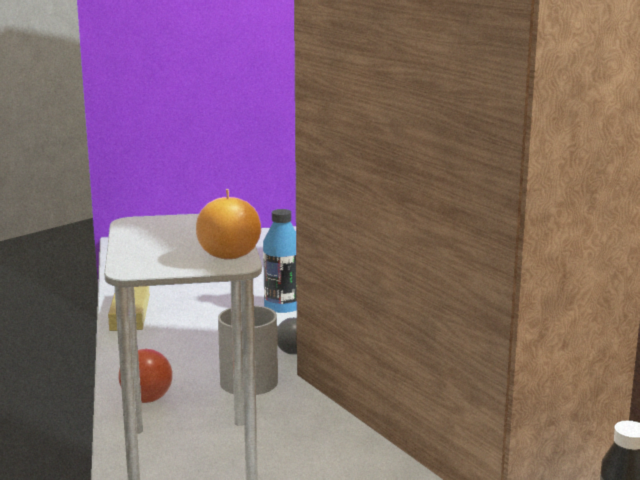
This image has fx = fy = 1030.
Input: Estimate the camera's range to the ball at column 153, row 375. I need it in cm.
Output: About 125.2 centimeters.
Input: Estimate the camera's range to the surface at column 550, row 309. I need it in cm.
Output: About 99.4 centimeters.
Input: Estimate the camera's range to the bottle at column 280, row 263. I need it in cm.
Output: About 153.2 centimeters.
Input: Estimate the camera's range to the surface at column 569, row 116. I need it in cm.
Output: About 93.6 centimeters.
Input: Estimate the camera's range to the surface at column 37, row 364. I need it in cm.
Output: About 340.0 centimeters.
